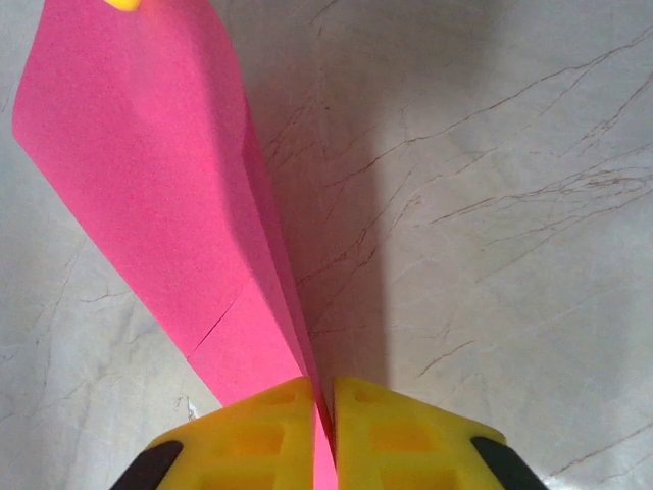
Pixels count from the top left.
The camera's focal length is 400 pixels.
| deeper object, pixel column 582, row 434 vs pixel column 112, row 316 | pixel column 112, row 316 |
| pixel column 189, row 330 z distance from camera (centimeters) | 14.2 |
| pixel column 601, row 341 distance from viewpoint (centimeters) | 9.7 |
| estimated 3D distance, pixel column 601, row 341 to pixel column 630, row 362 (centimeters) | 0.7 |
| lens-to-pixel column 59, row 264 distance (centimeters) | 17.1 |
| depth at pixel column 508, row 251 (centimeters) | 10.5 |
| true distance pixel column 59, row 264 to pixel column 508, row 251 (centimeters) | 17.5 |
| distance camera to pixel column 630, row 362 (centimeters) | 9.5 |
